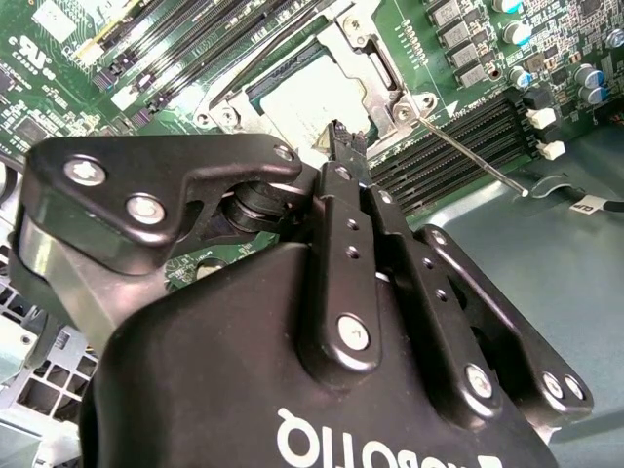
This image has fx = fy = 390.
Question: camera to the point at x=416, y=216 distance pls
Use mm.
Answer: The point at x=416, y=216 is at a depth of 228 mm.

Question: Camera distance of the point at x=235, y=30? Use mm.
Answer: Looking through the camera, the point at x=235, y=30 is about 163 mm away.

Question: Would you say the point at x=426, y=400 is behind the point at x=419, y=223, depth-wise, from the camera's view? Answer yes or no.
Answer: No

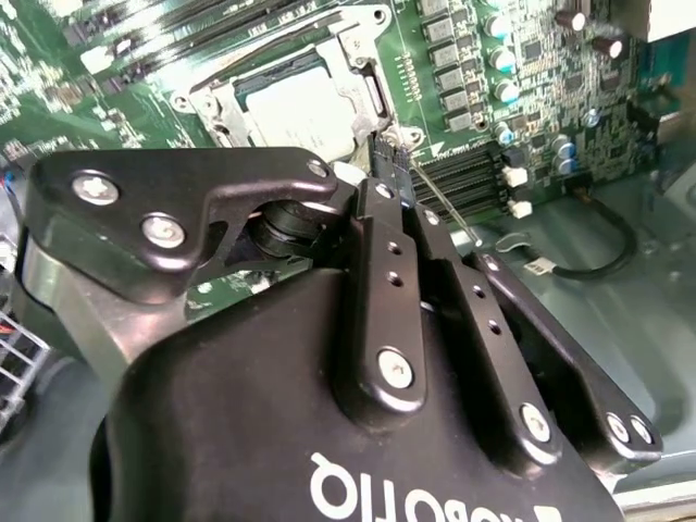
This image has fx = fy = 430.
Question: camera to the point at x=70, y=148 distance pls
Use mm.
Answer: The point at x=70, y=148 is at a depth of 207 mm.

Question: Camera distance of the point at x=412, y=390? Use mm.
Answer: Looking through the camera, the point at x=412, y=390 is about 68 mm away.

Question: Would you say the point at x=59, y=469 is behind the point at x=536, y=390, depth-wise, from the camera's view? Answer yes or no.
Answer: Yes

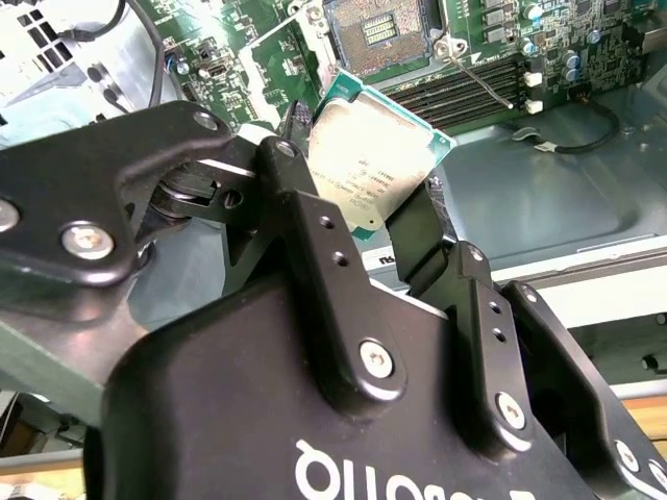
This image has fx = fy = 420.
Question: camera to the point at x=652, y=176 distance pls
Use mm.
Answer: The point at x=652, y=176 is at a depth of 226 mm.

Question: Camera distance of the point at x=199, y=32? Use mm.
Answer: Looking through the camera, the point at x=199, y=32 is about 269 mm away.

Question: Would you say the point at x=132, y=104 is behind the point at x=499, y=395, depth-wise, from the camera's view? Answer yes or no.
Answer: Yes

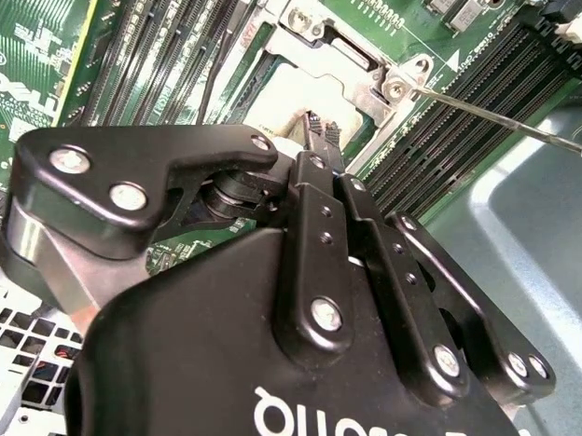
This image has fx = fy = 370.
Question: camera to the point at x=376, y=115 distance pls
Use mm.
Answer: The point at x=376, y=115 is at a depth of 152 mm.

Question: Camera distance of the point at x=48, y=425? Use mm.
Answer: Looking through the camera, the point at x=48, y=425 is about 161 mm away.

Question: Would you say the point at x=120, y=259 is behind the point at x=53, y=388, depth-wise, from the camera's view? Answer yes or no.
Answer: No

